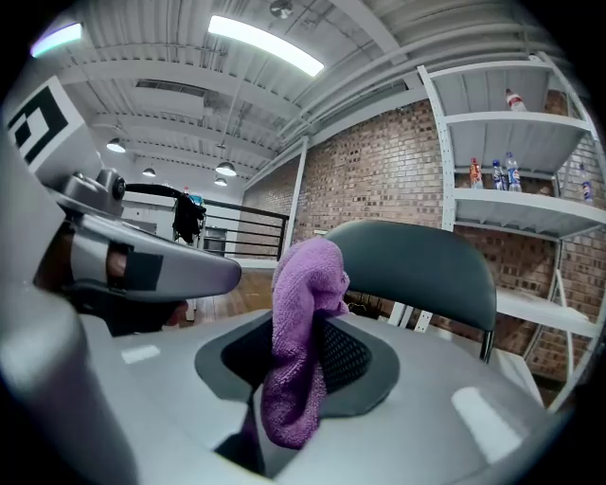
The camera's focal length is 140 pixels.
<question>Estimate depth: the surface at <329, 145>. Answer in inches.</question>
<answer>~80.9 in</answer>
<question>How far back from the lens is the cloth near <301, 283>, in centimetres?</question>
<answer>~8.1 cm</answer>
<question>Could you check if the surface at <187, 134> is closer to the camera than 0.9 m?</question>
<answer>no</answer>
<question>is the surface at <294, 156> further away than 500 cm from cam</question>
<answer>no</answer>
